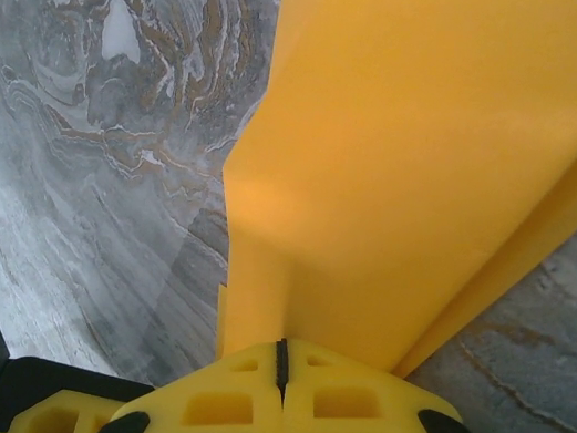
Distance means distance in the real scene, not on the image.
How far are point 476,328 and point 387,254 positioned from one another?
1.8 cm

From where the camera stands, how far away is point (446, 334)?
73 millimetres

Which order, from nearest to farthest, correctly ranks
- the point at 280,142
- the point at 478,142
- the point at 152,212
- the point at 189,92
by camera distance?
the point at 478,142 < the point at 280,142 < the point at 189,92 < the point at 152,212

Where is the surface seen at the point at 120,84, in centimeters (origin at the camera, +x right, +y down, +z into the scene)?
(-5.0, -3.9, 12.6)

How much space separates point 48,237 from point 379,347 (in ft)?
0.52

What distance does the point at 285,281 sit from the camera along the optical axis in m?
0.09

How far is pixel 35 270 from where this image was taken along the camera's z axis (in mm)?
201

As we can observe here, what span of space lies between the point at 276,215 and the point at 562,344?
0.168 ft

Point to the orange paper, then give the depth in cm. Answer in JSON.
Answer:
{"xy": [432, 122], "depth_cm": 6.5}

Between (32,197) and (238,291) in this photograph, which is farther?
(32,197)

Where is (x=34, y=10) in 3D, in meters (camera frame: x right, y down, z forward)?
(-0.095, -0.077, 0.155)

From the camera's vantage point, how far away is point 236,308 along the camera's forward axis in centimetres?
10.4

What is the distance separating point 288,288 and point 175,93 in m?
0.06

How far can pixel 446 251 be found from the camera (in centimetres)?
6.9

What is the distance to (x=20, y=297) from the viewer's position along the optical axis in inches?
8.79

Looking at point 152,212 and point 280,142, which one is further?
point 152,212

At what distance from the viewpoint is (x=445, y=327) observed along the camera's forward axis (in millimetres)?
73

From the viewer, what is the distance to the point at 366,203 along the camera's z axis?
0.242 feet
